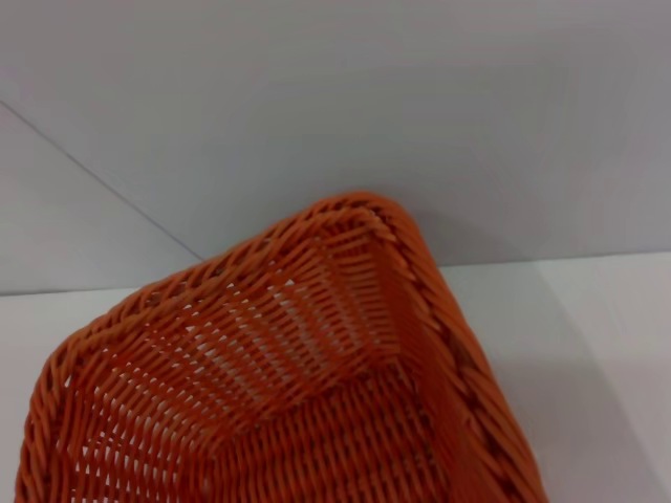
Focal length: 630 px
I'd like the distance from the camera to the basket located at (316, 347). Measure in cm. Tell me briefly. If something is missing from the image, reply "None".
About 37.2 cm from the camera.

